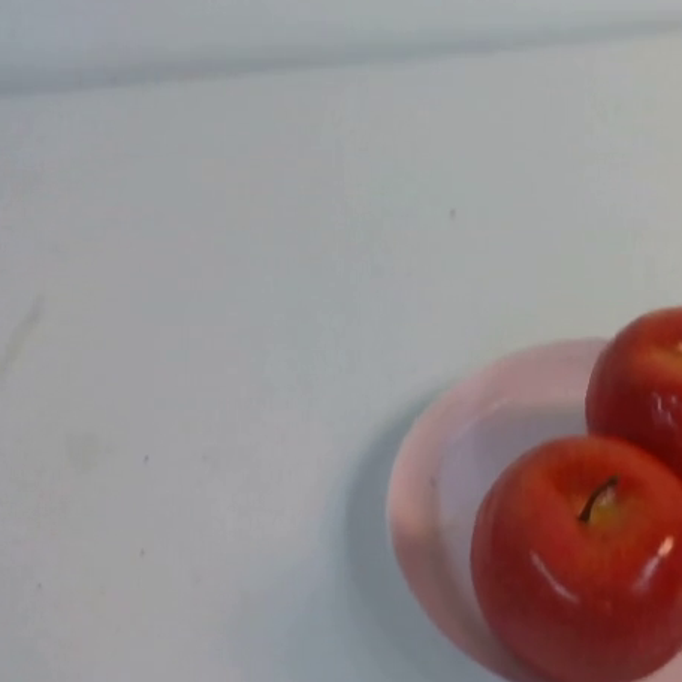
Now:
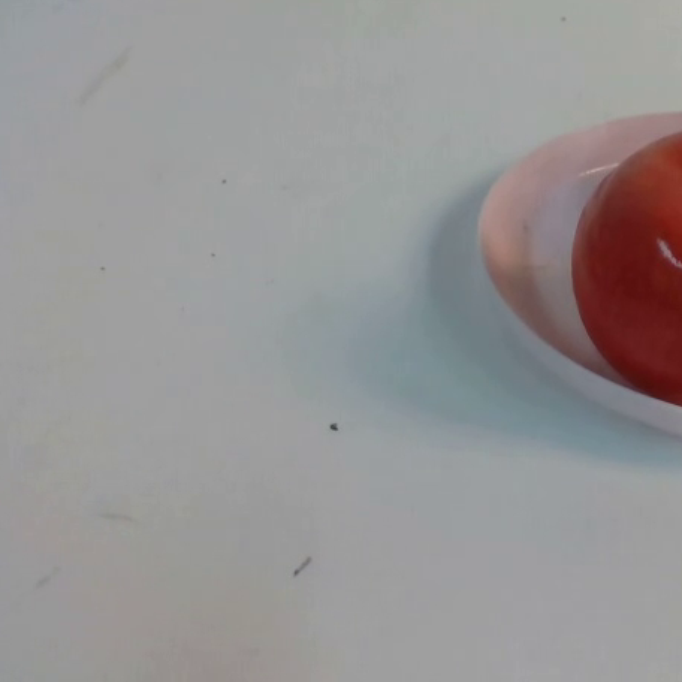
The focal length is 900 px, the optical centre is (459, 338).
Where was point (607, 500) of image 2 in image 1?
out of view
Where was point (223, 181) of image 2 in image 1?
[147, 464]
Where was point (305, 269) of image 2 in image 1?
[234, 561]
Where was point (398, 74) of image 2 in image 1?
[302, 309]
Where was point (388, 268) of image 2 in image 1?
[310, 548]
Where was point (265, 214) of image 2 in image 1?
[190, 499]
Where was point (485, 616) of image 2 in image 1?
out of view
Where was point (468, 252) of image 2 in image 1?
[384, 516]
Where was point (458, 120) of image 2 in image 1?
[362, 358]
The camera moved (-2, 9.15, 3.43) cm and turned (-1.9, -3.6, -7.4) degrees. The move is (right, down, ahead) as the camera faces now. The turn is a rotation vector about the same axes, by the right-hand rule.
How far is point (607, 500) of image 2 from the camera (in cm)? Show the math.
Match in image 1: out of view, so can't triangulate
Depth by eye ≈ 25.8 cm
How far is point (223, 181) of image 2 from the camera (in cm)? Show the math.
Match in image 1: (147, 464)
Lens distortion: small
Corrected for the turn = (147, 464) rotated by (1.9, 3.6, 7.4) degrees = (199, 395)
Disparity in y = 395 - 181 = 214 px
Pixels from centre = 395 - 338 = 57 px
Depth = (focal length · move down - pixels from centre · move ahead) / disparity = (900 · 9.15 - 57 · 3.43) / 214 = (8235 - 195.51) / 214 = 8039.49 / 214 = 37.6 cm
